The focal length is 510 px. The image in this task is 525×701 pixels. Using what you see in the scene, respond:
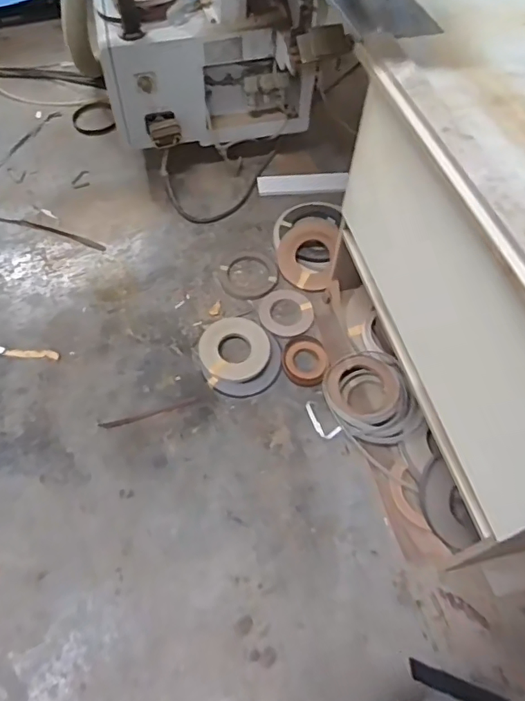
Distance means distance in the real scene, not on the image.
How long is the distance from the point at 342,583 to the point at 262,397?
54.1 cm

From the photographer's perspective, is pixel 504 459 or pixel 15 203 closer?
pixel 504 459

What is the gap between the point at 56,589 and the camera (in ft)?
4.686

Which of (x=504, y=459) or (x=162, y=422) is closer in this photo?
(x=504, y=459)

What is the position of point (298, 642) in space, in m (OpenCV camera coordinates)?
(0.083, 0.699, 1.392)

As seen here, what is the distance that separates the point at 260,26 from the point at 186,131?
49.5cm

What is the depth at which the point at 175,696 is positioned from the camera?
1.350 m

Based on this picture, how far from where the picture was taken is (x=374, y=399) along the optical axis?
1.683 meters

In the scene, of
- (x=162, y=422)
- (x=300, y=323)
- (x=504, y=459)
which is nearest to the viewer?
(x=504, y=459)

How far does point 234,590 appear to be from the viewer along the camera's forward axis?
143.7 cm

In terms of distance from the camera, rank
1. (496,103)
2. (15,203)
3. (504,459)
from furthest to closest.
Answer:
(15,203) > (504,459) > (496,103)

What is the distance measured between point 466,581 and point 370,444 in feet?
1.295

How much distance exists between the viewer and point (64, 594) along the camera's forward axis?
1425mm

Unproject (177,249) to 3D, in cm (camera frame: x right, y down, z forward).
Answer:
(-34.5, -41.0, 201.5)

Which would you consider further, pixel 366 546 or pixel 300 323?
pixel 300 323

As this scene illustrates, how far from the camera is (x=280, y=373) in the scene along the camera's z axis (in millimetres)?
1707

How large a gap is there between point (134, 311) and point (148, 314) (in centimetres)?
5.7

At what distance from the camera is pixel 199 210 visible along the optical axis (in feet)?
6.790

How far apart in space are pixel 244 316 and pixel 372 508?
73.9 cm

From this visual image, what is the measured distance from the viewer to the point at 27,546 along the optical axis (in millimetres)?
1477

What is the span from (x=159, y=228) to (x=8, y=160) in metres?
0.893

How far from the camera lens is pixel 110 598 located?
1423 mm

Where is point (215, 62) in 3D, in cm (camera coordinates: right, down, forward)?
(-18.6, -114.5, 189.1)
